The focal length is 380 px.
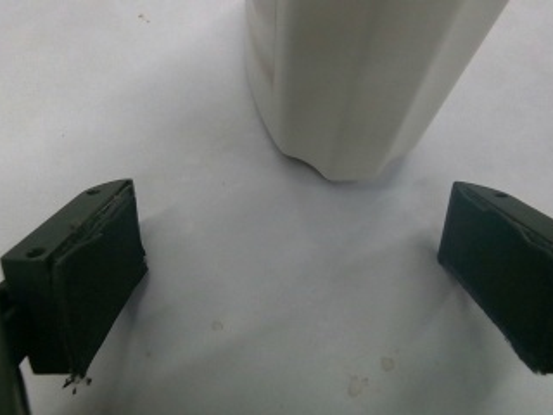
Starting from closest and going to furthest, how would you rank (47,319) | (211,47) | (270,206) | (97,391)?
(47,319) < (97,391) < (270,206) < (211,47)

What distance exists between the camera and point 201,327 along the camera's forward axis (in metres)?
0.09

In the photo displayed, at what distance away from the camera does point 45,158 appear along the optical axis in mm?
112

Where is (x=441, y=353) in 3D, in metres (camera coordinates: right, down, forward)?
(0.041, 0.037, 0.094)

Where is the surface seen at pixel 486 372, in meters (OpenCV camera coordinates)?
(0.052, 0.041, 0.093)

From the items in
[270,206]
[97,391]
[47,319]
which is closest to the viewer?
[47,319]

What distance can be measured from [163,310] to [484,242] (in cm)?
7.7

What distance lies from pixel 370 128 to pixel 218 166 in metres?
0.05

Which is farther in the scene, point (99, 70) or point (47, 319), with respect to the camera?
point (99, 70)

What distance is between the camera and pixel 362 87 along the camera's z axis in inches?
3.08

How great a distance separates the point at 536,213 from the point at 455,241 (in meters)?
0.02

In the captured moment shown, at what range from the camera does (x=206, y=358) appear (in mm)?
92

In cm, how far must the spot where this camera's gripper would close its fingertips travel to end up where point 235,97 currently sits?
4.5

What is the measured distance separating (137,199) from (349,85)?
67mm

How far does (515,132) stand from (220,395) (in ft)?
0.39

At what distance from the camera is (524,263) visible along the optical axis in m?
0.07

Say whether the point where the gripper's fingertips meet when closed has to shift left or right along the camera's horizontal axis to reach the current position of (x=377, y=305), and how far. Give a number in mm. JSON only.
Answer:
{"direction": "right", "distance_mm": 19}

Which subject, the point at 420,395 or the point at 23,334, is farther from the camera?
the point at 420,395

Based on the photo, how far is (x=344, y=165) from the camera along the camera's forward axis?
103 mm

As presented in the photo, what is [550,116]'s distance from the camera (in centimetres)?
12.5

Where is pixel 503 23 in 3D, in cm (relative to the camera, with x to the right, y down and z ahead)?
(8.6, -6.9, 14.2)

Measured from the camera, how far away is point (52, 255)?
0.06 metres

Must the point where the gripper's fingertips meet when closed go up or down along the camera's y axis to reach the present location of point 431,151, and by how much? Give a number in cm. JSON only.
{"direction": "up", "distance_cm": 2.0}

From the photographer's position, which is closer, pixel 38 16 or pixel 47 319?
pixel 47 319

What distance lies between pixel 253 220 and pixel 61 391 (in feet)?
0.21

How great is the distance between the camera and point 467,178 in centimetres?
11.5

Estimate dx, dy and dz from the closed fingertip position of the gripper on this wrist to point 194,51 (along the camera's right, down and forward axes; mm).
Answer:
(-36, -57, 20)
